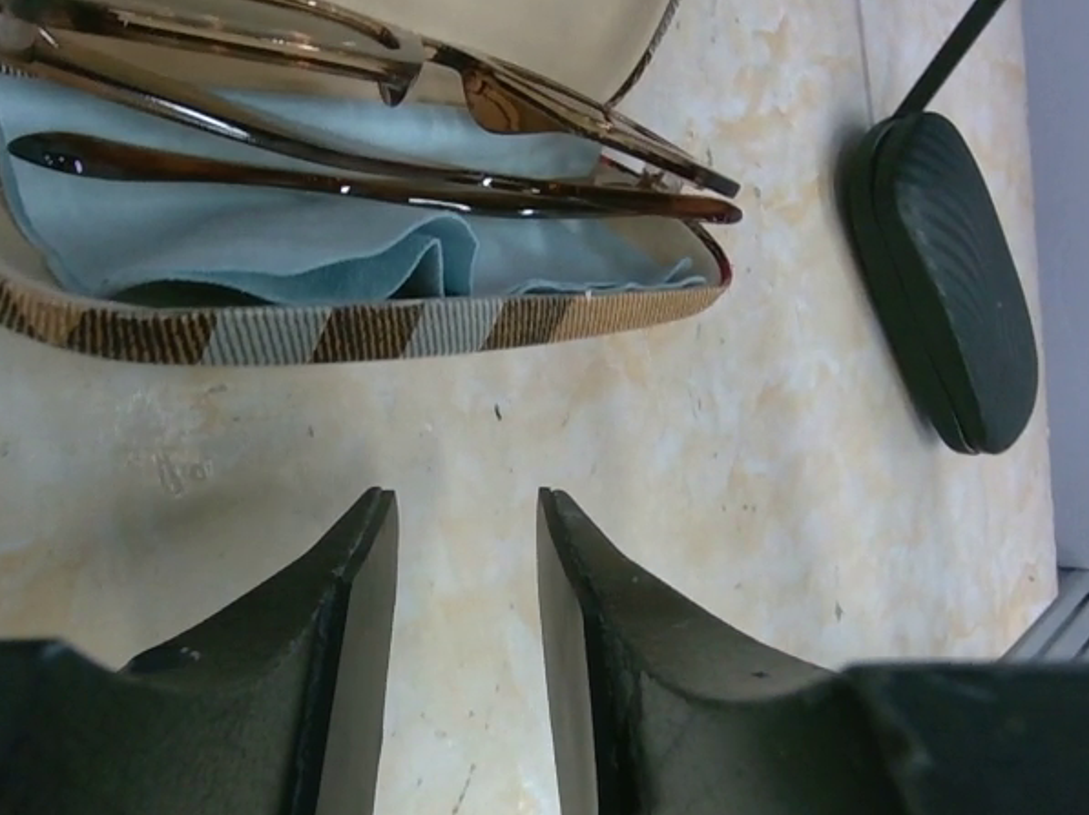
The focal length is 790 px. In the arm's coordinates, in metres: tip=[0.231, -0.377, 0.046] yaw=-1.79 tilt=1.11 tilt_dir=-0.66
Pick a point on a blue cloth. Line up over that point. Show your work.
Blue cloth: pixel (305, 248)
Going straight down, the gripper lands at: (372, 504)
Error right in the picture ~ -0.044 m
Error up in the picture ~ 0.039 m
Picture right, in the arm's axes = (cos(yaw), sin(yaw)) = (cos(-1.79), sin(-1.79)) = (-0.217, -0.976)
Picture up, in the arm's axes = (-sin(yaw), cos(yaw)) = (0.976, -0.217)
Move = error right * picture right + error up * picture up = -0.044 * (-0.217, -0.976) + 0.039 * (0.976, -0.217) = (0.048, 0.034) m
Goal = tip + move = (0.231, -0.377) + (0.048, 0.034) = (0.279, -0.343) m
Distance to move = sqrt(0.048**2 + 0.034**2) = 0.059 m
Lined up before the move (within 0.02 m)? 0.059 >= 0.02, so no
